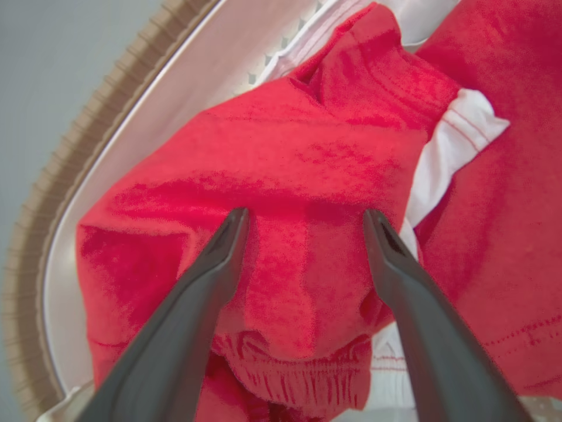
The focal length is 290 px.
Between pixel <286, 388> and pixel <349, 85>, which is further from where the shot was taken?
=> pixel <349, 85>
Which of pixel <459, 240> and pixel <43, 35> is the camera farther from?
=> pixel <43, 35>
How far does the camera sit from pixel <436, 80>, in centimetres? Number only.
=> 12.1
